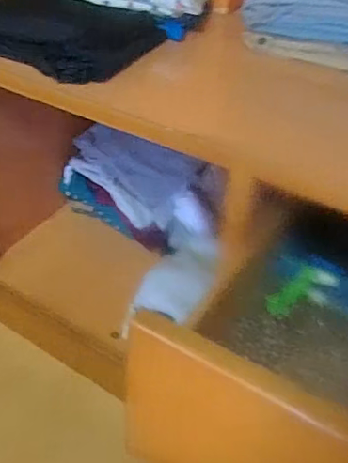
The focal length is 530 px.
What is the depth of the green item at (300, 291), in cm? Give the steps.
Edges: (276, 317), (329, 272)
Real size ≈ 9.9 cm
Size in pixels = √((329 − 276)² + (317 − 272)²) = 70 px
Distance from the camera = focal length × real size / size in pixels = 530 × 9.9 / 70 = 75.0 cm
